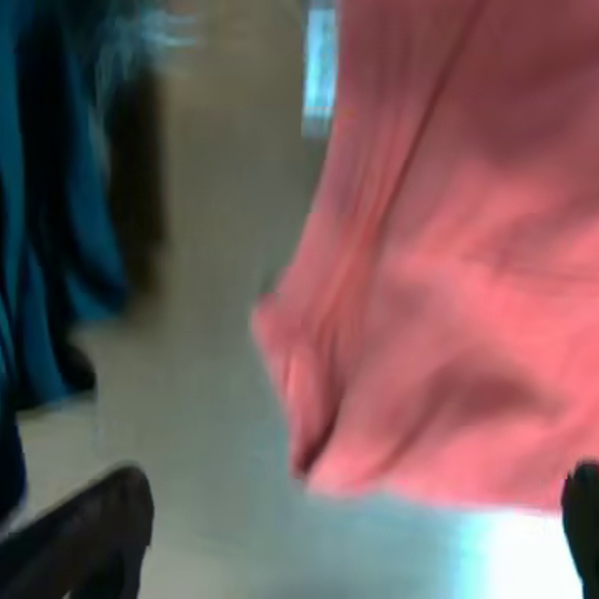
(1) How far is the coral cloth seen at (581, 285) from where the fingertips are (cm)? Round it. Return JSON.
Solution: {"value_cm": 11}
